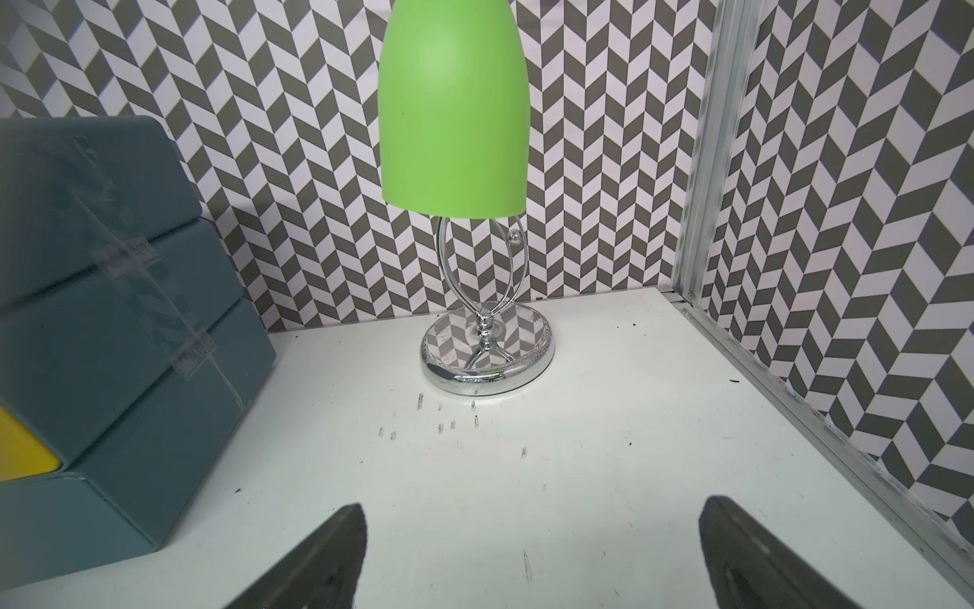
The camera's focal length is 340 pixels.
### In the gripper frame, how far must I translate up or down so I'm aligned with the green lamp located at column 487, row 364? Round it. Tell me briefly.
Move 11 cm down.

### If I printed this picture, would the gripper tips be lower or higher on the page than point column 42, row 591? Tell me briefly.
In the picture, the gripper tips appear higher than point column 42, row 591.

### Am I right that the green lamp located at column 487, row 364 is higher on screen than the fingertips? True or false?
True.

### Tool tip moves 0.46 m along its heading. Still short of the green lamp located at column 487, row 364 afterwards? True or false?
False.

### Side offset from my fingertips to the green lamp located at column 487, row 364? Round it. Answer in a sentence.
Measured left/right from the fingertips, the green lamp located at column 487, row 364 sits 2 cm to the left.

